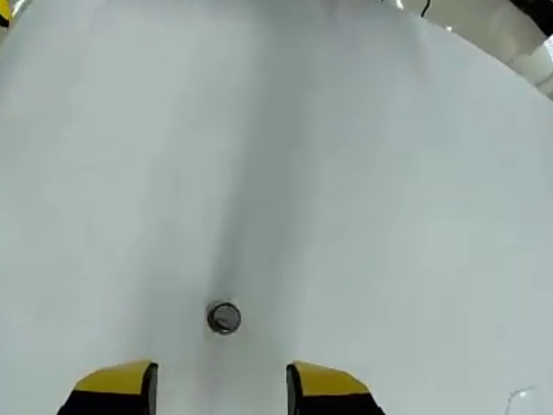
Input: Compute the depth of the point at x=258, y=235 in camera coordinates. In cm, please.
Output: Around 20.8 cm.
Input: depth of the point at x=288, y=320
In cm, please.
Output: 19.6 cm or so.
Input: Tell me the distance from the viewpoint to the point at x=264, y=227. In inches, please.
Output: I'd estimate 8.3 in.
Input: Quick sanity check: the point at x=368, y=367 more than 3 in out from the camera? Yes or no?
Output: Yes
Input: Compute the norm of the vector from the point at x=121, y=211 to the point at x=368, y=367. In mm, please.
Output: Looks like 201 mm.
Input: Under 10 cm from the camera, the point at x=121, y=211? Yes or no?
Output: No
